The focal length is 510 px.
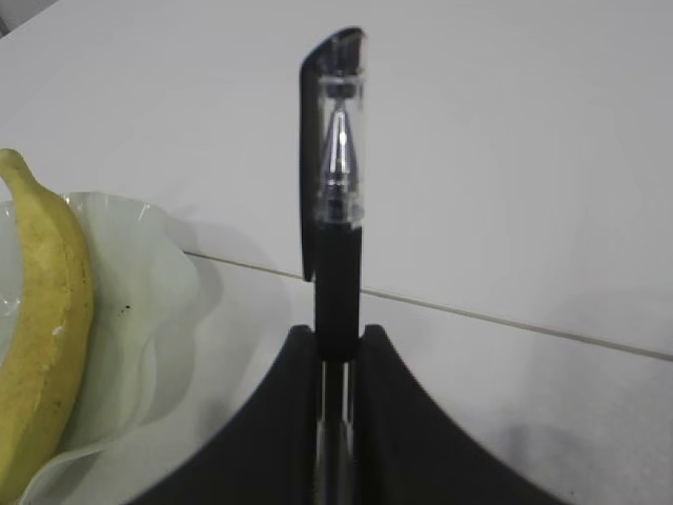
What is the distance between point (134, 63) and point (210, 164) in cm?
24.1

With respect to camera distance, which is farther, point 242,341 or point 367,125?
point 367,125

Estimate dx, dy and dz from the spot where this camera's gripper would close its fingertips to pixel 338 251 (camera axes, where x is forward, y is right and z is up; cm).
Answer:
(-1.4, 0.1, 2.1)

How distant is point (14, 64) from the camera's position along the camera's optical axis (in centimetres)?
65.0

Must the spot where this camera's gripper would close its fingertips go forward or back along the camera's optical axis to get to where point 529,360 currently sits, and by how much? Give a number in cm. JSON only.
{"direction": "forward", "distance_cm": 16.0}

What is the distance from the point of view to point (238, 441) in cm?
7.3

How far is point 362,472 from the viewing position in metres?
0.099

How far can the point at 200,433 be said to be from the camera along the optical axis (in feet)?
0.916

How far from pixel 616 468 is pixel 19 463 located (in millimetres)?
276

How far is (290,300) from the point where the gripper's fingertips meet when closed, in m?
0.215

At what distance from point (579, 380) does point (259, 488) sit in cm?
25.2

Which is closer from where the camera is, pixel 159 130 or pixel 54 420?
pixel 54 420

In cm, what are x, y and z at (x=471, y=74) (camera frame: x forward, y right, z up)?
(48.4, 12.4, 14.8)

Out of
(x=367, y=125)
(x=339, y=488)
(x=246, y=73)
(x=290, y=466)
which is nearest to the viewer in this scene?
(x=290, y=466)

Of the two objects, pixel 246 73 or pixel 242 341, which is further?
pixel 246 73

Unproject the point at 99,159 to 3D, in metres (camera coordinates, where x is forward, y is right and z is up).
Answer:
(0.475, -0.219, 0.067)

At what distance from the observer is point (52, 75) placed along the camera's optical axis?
612 mm

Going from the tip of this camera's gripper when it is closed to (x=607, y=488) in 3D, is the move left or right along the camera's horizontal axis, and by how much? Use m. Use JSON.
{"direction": "right", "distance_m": 0.122}

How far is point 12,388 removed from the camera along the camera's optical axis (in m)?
0.269

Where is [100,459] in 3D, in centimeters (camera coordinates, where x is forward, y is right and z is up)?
(27.7, -12.7, -12.0)

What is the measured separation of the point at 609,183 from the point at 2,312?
1.382 feet

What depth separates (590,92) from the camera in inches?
17.20

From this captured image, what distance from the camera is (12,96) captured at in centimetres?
58.8

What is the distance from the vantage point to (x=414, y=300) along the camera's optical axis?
0.319 meters

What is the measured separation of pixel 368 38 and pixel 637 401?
0.440 m

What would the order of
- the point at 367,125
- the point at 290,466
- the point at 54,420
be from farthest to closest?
the point at 367,125 → the point at 54,420 → the point at 290,466

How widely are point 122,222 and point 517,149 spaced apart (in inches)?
11.52
